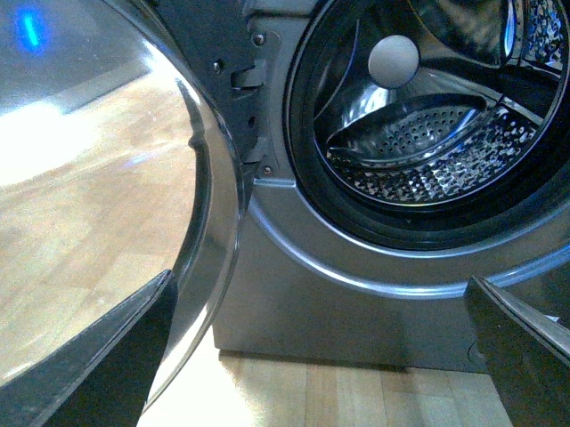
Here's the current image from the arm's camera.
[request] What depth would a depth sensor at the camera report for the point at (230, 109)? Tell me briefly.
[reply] 33.8 cm or so.
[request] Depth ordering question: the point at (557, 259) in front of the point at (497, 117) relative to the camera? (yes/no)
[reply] yes
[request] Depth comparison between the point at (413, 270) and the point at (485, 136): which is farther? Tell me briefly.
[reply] The point at (485, 136) is the more distant one.
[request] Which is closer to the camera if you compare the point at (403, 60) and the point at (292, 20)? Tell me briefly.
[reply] the point at (292, 20)
